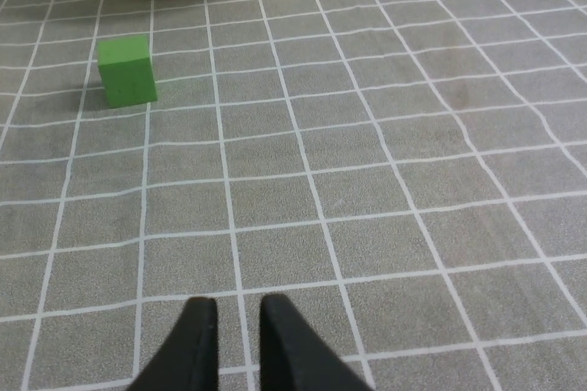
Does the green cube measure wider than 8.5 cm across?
no

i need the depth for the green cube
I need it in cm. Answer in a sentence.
It's roughly 38.8 cm from the lens.

